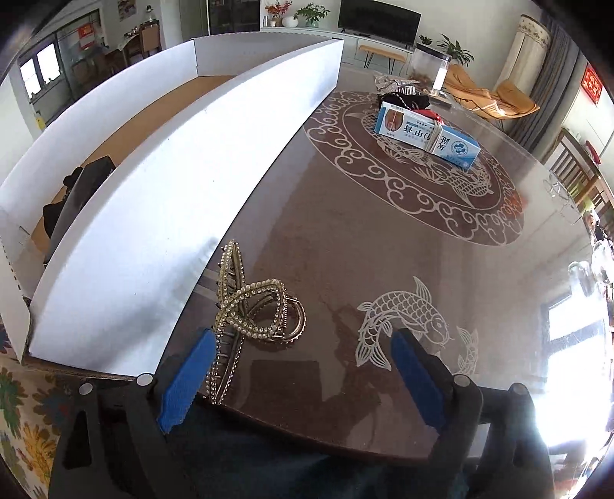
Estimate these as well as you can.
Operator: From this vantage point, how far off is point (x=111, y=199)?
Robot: 6.4 cm
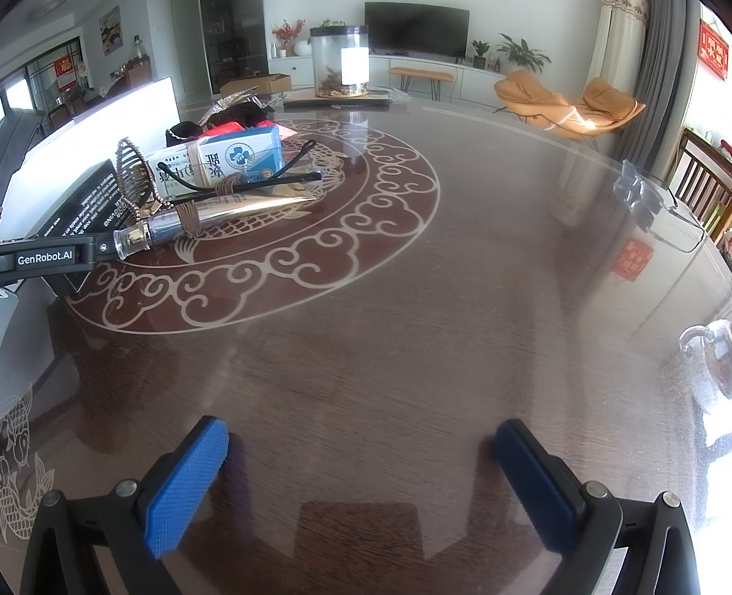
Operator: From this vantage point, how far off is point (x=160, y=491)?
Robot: 5.8 cm
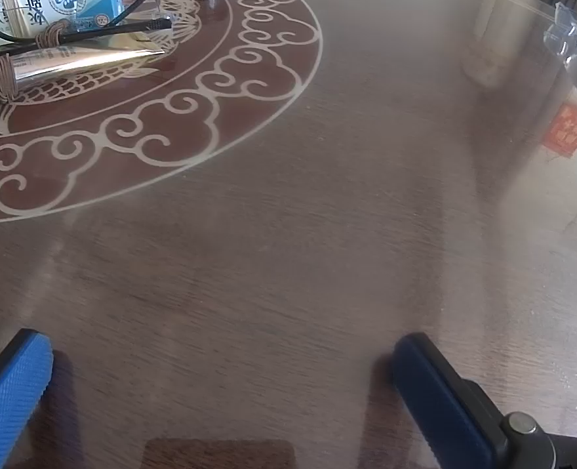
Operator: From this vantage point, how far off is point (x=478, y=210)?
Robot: 16.4 cm
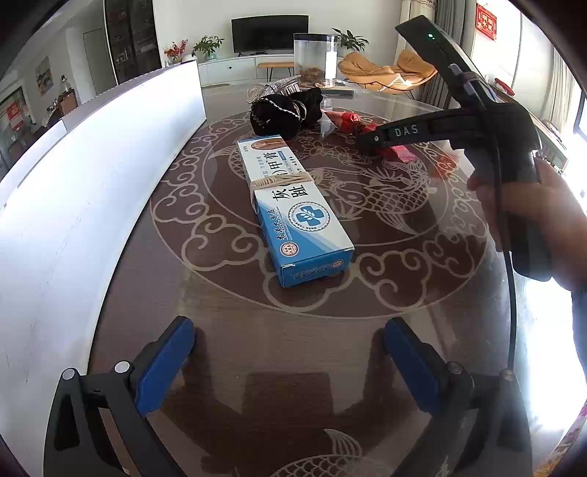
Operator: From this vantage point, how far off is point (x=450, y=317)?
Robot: 11.5 cm
